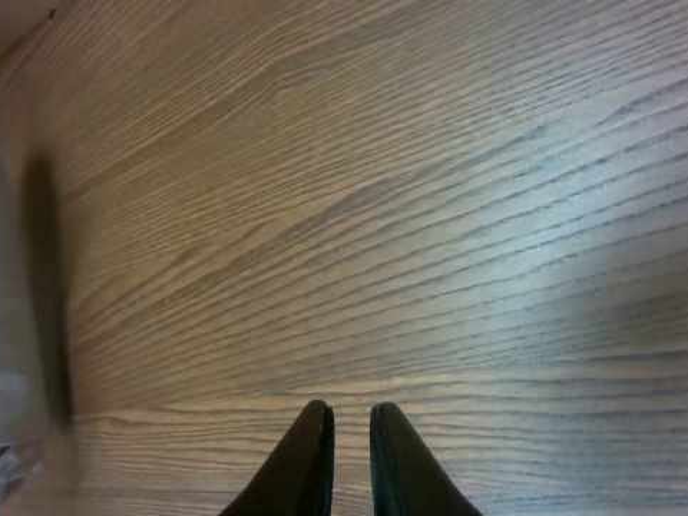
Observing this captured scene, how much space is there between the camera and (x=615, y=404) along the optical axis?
231 mm

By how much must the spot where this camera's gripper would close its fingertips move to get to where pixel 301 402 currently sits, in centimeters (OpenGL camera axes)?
(-3.0, -6.6, -23.1)

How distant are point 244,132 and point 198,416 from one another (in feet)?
0.747

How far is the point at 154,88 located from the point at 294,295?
0.209 metres

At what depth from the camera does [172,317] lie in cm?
38.4

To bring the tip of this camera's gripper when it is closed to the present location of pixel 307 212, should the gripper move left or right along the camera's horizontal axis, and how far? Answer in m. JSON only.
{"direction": "left", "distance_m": 0.025}

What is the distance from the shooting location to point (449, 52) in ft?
0.849

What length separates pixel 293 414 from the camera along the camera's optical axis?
331 millimetres

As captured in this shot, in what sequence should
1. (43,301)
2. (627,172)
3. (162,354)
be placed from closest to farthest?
(627,172) → (162,354) → (43,301)

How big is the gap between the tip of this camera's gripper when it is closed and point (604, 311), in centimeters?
18.9

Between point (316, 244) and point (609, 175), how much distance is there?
0.574ft

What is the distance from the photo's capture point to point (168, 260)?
0.382 meters

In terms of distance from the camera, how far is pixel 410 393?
0.286m

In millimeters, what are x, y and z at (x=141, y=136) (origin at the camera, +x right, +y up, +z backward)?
(-168, 101, -386)

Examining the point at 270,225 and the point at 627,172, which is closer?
the point at 627,172

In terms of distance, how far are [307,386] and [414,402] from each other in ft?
0.258

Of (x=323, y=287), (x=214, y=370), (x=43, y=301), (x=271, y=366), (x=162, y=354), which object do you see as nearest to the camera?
(x=323, y=287)

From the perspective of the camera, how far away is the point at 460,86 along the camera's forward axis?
0.845 ft

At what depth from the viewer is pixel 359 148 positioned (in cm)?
29.1

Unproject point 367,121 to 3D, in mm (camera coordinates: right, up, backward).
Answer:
(15, 85, -286)

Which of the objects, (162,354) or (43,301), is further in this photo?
(43,301)

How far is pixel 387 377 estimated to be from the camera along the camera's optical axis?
29.3 centimetres

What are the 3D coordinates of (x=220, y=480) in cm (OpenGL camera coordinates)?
(-9.9, -17.8, -37.1)

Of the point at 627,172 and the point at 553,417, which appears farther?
the point at 553,417

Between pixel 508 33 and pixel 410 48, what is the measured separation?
55 mm

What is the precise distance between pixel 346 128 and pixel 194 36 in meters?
0.154

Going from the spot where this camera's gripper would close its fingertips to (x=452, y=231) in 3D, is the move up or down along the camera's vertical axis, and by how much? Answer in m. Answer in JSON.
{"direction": "up", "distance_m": 0.050}
